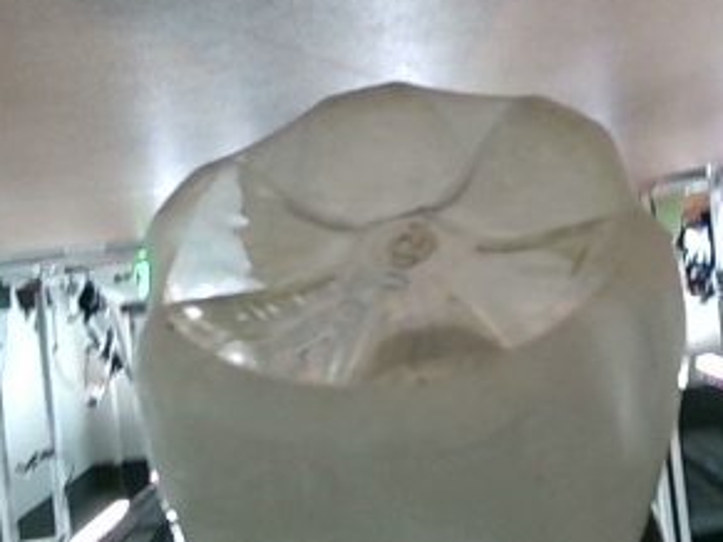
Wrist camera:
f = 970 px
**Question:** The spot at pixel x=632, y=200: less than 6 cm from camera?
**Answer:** no

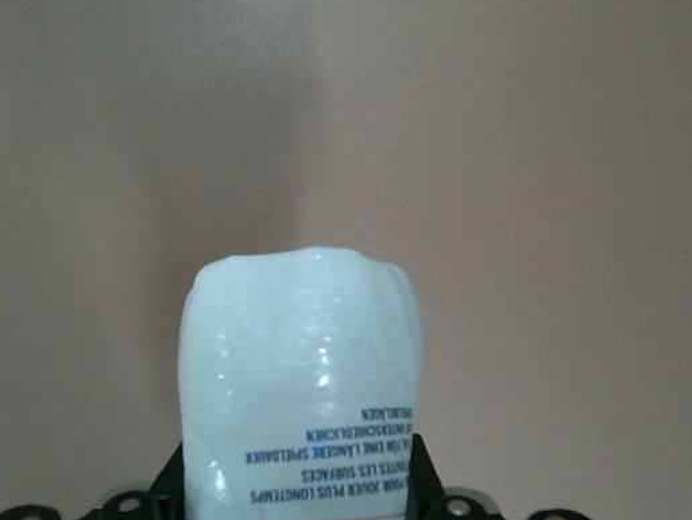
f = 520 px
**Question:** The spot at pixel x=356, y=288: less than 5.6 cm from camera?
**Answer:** no

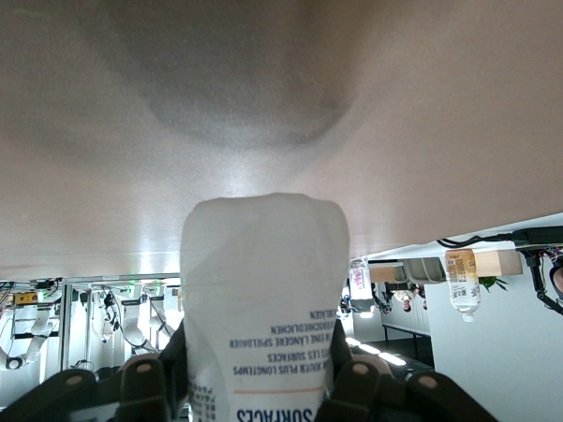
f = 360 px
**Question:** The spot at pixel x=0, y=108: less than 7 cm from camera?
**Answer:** no

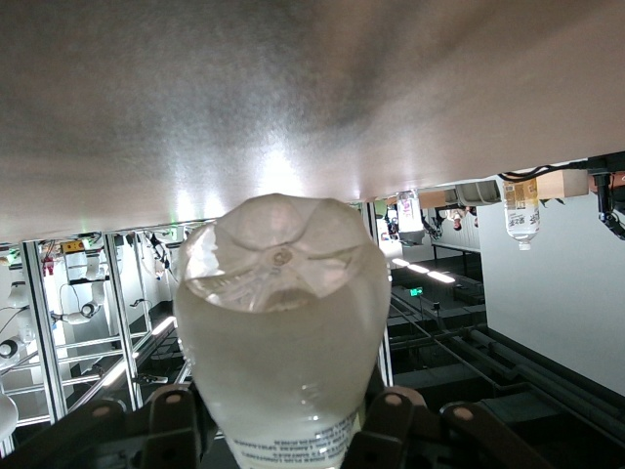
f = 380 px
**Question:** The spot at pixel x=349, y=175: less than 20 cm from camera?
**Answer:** no

